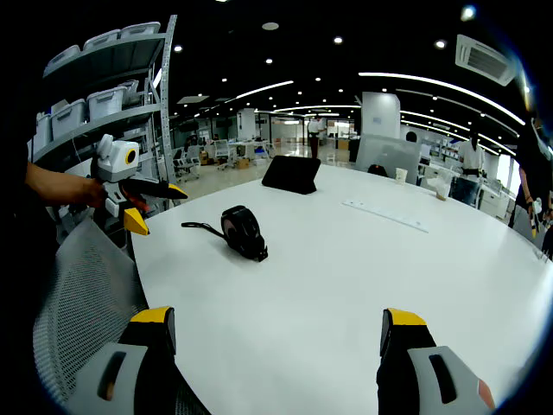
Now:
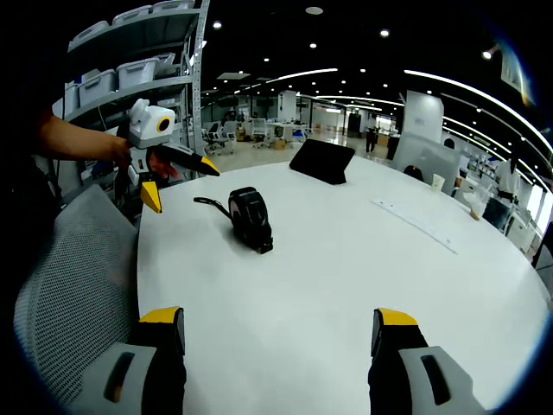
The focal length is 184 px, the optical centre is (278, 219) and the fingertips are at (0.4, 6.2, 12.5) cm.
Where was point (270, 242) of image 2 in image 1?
[265, 250]
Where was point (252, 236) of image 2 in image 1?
[248, 248]
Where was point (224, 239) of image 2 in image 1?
[221, 255]
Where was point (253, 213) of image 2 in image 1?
[248, 227]
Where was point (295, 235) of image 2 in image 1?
[284, 242]
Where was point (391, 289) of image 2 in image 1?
[379, 280]
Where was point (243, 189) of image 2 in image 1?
[234, 208]
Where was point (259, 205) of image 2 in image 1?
[252, 219]
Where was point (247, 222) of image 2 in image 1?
[243, 236]
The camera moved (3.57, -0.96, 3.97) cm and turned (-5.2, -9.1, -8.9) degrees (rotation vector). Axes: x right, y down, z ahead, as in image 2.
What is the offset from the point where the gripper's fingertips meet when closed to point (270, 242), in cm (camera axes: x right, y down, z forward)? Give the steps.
Match in image 1: (265, 250)
Lens distortion: small
With the camera's turn undone = (265, 250) rotated by (5.2, 9.1, 8.9) degrees = (291, 233)
Shift in x = 291 - 270 = 21 px
Pixels from centre = 291 - 278 = 13 px
Depth = (focal length * move right - pixels from centre * move ahead) / shift = (184 * 3.57 - 13 * 3.97) / 21 = (656.88 - 51.61) / 21 = 605.27 / 21 = 28.8 cm
Right of the camera = (x - centre x) * depth / focal length = (270 - 278) * 28.8 / 184 = -1.3 cm
Down from the camera = (y - centre y) * depth / focal length = (242 - 219) * 28.8 / 184 = 3.6 cm
From the fingertips = (right, down, depth) - fingertips = (-1.3, 3.6, 28.8) - (0.4, 6.2, 12.5) = (-1.7, -2.6, 16.3) cm
Would the fingertips close on that exact spot? no
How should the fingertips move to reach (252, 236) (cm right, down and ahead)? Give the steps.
Match in image 1: (248, 248)
Lens distortion: small
With the camera's turn undone = (248, 248) rotated by (5.2, 9.1, 8.9) degrees = (275, 228)
Shift in x = 275 - 252 = 23 px
Pixels from centre = 275 - 278 = -3 px
Depth = (focal length * move right - pixels from centre * move ahead) / shift = (184 * 3.57 - (-3) * 3.97) / 23 = (656.88 - (-11.91)) / 23 = 668.79 / 23 = 29.1 cm
Right of the camera = (x - centre x) * depth / focal length = (252 - 278) * 29.1 / 184 = -4.1 cm
Down from the camera = (y - centre y) * depth / focal length = (236 - 219) * 29.1 / 184 = 2.7 cm
From the fingertips = (right, down, depth) - fingertips = (-4.1, 2.7, 29.1) - (0.4, 6.2, 12.5) = (-4.5, -3.5, 16.6) cm
Would the fingertips close on that exact spot? no
